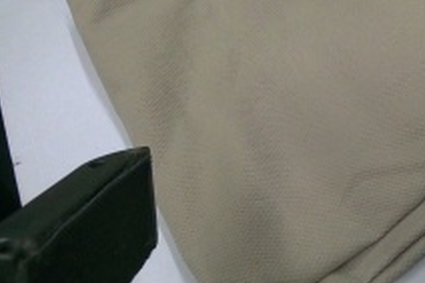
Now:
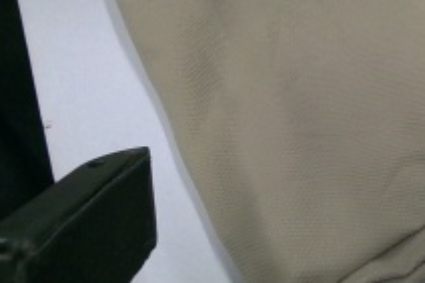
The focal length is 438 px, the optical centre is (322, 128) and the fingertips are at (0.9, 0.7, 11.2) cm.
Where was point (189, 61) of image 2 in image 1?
[153, 92]
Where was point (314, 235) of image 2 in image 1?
[274, 252]
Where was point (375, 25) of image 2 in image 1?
[330, 48]
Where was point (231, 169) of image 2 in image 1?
[195, 193]
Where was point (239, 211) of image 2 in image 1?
[202, 234]
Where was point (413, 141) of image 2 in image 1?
[368, 157]
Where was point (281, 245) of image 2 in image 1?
[242, 264]
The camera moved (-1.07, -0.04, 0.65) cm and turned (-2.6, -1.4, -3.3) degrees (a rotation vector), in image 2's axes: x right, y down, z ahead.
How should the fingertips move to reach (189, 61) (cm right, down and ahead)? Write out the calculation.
Same point in image 1: (153, 92)
Lens distortion: small
With the camera's turn undone = (153, 92) rotated by (2.6, 1.4, 3.3) degrees = (167, 63)
Shift in x = 167 - 189 = -22 px
Pixels from centre = 167 - 322 = -155 px
Depth = (focal length × move right - pixels from centre × move ahead) / shift = (438 × (-1.07) - (-155) × 0.65) / (-22) = (-468.66 - (-100.75)) / (-22) = -367.91 / (-22) = 16.7 cm
Right of the camera = (x - centre x) × depth / focal length = (189 - 322) × 16.7 / 438 = -5.1 cm
Down from the camera = (y - centre y) × depth / focal length = (61 - 128) × 16.7 / 438 = -2.6 cm
Offset = (right, down, depth) - fingertips = (-5.1, -2.6, 16.7) - (0.9, 0.7, 11.2) = (-6.0, -3.3, 5.5) cm
Is that point where the fingertips would close? no
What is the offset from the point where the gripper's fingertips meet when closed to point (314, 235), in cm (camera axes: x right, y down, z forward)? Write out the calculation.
Same point in image 1: (274, 252)
Lens distortion: small
With the camera's turn undone = (274, 252) rotated by (2.6, 1.4, 3.3) degrees = (279, 228)
Shift in x = 279 - 314 = -35 px
Pixels from centre = 279 - 322 = -43 px
Depth = (focal length × move right - pixels from centre × move ahead) / shift = (438 × (-1.07) - (-43) × 0.65) / (-35) = (-468.66 - (-27.95)) / (-35) = -440.71 / (-35) = 12.6 cm
Right of the camera = (x - centre x) × depth / focal length = (314 - 322) × 12.6 / 438 = -0.2 cm
Down from the camera = (y - centre y) × depth / focal length = (235 - 128) × 12.6 / 438 = 3.1 cm
Offset = (right, down, depth) - fingertips = (-0.2, 3.1, 12.6) - (0.9, 0.7, 11.2) = (-1.1, 2.4, 1.4) cm
Is that point where the fingertips would close? no
